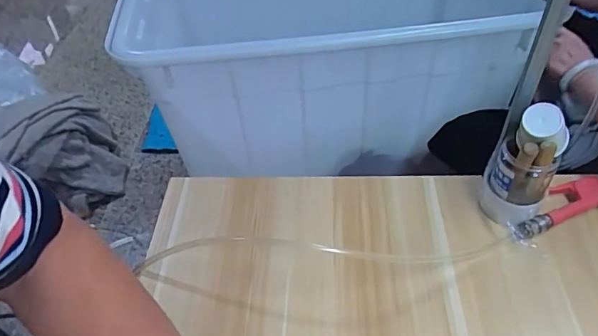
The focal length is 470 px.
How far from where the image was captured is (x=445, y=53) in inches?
38.85

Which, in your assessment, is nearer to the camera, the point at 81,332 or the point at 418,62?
the point at 81,332

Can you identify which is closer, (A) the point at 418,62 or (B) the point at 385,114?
(A) the point at 418,62

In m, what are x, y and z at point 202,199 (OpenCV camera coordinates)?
(-0.149, 0.049, 0.736)

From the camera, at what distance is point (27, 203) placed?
30.7 cm

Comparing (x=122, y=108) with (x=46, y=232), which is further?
(x=122, y=108)

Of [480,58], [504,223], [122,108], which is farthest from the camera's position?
[122,108]

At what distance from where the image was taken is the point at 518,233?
2.103ft

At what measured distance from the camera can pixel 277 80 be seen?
99.0 centimetres

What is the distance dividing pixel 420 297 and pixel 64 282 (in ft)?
1.364

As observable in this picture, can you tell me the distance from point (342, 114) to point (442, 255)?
57.8 cm

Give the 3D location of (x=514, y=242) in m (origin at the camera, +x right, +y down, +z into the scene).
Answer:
(0.294, 0.101, 0.633)

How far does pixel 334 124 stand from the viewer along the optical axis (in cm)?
114.6

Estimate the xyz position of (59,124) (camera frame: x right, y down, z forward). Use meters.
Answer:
(-0.805, -0.146, 1.617)

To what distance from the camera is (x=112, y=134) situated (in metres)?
1.787

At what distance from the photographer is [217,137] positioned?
1127 millimetres

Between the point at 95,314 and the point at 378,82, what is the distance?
2.760 ft

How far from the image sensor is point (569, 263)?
606 mm

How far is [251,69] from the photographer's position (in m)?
0.941

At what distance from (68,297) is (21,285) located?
0.119 ft

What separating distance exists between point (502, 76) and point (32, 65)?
1.932 m

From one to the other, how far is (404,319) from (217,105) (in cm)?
63.9

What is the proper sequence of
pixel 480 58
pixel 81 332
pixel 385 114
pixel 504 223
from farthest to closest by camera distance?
pixel 385 114, pixel 480 58, pixel 504 223, pixel 81 332
